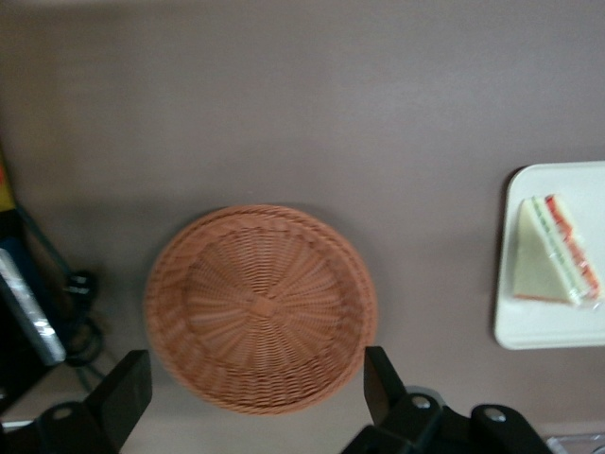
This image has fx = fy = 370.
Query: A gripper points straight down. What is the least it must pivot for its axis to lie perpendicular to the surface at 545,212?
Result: 50°
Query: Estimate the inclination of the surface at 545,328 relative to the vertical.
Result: 89°
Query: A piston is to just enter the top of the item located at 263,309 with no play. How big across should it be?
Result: 274 mm
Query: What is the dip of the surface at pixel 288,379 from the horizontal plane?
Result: 53°
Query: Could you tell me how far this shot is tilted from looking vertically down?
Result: 14°
